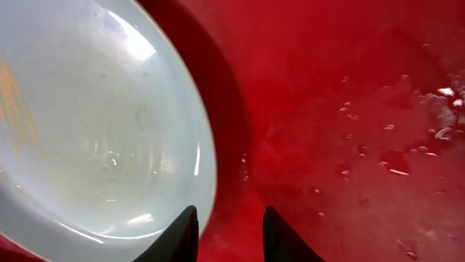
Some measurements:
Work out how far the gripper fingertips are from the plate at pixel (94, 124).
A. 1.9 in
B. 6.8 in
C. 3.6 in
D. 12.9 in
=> C
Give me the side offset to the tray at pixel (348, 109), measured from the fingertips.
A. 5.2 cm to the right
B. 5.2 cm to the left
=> A
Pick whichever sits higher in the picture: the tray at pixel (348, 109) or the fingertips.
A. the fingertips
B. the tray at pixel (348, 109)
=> B
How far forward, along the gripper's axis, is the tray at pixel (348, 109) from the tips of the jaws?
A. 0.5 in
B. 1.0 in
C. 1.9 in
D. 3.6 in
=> B
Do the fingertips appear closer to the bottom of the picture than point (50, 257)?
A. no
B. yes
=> A
